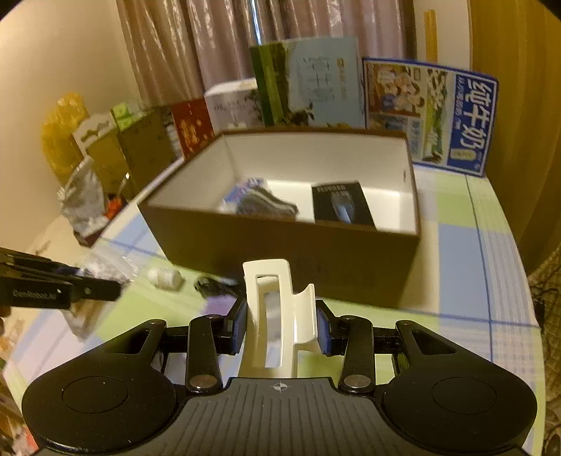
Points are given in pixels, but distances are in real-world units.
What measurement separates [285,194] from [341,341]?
1.322 feet

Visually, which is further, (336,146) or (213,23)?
(213,23)

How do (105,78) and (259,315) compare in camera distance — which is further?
(105,78)

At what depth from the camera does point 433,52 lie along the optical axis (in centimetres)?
59.2

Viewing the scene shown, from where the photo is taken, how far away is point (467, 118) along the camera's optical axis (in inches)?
14.60

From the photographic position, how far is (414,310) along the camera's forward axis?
0.897 ft

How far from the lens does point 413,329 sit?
0.081 m

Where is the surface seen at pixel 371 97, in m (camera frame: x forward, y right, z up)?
(0.442, 0.181, 0.288)

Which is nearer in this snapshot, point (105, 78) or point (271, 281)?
point (271, 281)

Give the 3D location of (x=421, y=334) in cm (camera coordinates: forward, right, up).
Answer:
(7.7, 4.9, -3.2)

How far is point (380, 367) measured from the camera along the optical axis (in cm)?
23.4

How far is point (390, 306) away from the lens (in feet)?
0.918

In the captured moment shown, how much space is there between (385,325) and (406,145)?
0.850 ft

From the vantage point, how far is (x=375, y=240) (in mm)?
217

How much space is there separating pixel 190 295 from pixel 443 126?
546 mm

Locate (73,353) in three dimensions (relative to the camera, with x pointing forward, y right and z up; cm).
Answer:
(27.7, -31.2, -16.7)

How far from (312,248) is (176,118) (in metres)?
0.531

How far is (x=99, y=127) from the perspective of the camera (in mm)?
1157

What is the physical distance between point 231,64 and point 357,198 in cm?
139.0

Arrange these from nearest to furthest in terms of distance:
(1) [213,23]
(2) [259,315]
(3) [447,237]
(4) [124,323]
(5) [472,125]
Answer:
1. (2) [259,315]
2. (4) [124,323]
3. (3) [447,237]
4. (5) [472,125]
5. (1) [213,23]

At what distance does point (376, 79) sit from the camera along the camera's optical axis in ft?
1.350

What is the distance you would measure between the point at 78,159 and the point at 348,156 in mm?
1469

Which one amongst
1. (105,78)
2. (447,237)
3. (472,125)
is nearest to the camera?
(447,237)
